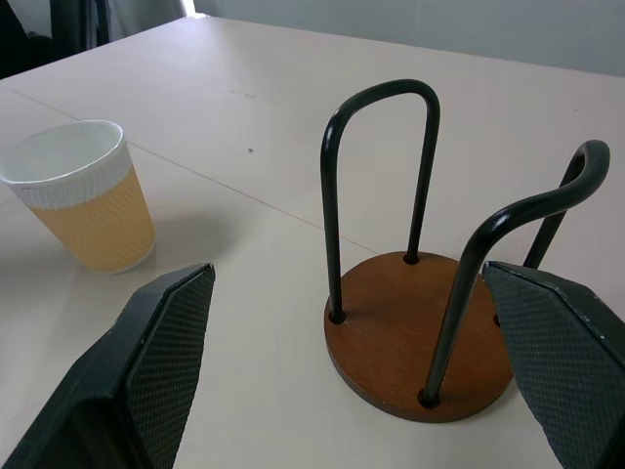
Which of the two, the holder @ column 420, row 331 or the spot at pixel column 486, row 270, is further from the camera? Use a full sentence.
Of the holder @ column 420, row 331 and the spot at pixel column 486, row 270, the one sitting further away is the holder @ column 420, row 331.
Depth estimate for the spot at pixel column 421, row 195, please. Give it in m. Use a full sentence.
The estimated depth of the spot at pixel column 421, row 195 from the camera is 0.210 metres.
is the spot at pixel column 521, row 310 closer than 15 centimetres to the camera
yes
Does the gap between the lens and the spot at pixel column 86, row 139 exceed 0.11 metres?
yes
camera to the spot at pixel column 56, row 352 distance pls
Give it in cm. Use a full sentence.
The distance between the lens and the spot at pixel column 56, row 352 is 22.8 centimetres.
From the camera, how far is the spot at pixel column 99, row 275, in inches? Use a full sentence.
Seen from the camera, the spot at pixel column 99, row 275 lies at a depth of 10.7 inches.
